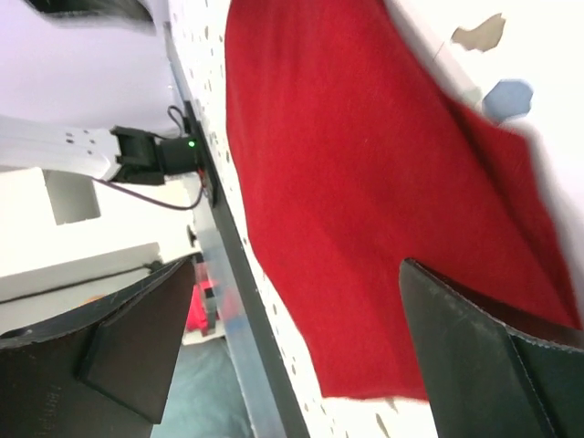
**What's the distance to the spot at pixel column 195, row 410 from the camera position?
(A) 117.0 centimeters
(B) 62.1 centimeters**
A

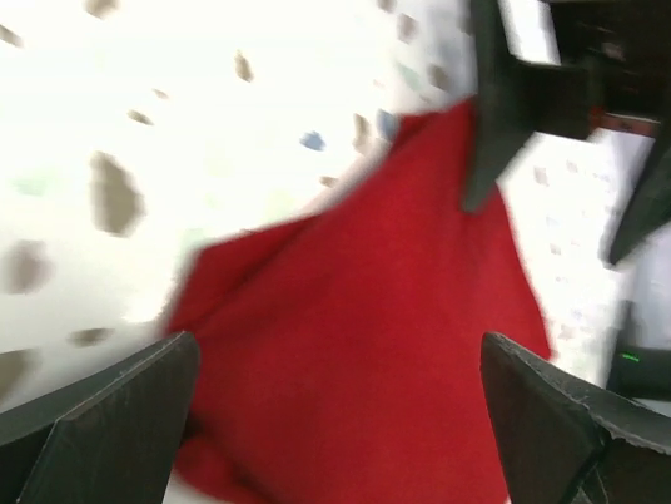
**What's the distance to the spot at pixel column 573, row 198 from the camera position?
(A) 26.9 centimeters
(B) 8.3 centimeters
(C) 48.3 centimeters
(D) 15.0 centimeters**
C

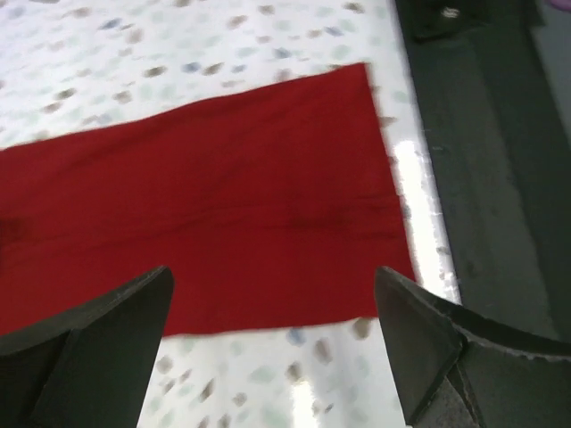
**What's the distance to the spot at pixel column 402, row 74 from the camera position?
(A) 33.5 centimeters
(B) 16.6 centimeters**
A

